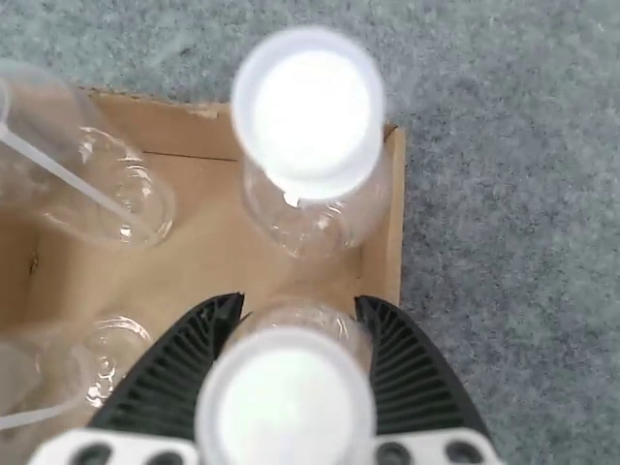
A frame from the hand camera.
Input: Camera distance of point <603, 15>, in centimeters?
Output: Point <603, 15> sits about 26.1 cm away.
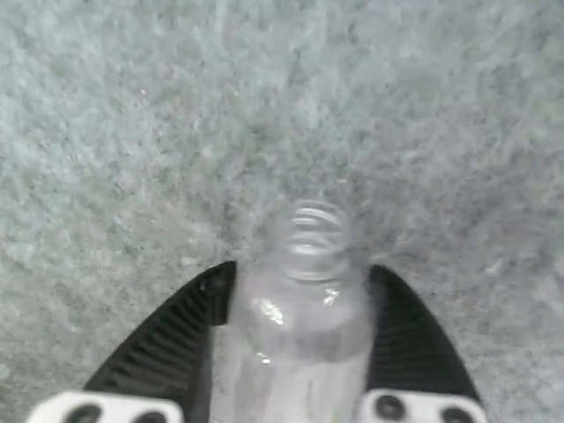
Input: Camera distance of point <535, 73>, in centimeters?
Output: Point <535, 73> sits about 9.9 cm away.
